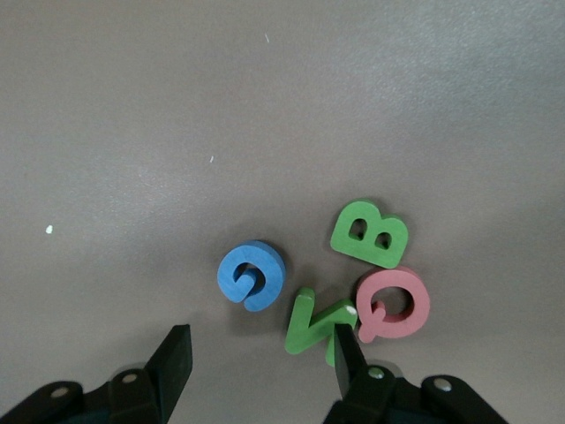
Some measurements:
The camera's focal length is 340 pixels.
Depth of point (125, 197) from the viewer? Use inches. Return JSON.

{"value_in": 6.8}

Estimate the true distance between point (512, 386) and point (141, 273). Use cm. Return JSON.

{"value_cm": 19.0}

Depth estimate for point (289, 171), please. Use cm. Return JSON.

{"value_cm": 15.8}

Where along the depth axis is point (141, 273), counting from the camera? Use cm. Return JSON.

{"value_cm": 18.0}

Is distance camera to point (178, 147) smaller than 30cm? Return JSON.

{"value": true}

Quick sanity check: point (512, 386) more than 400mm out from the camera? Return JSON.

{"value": false}

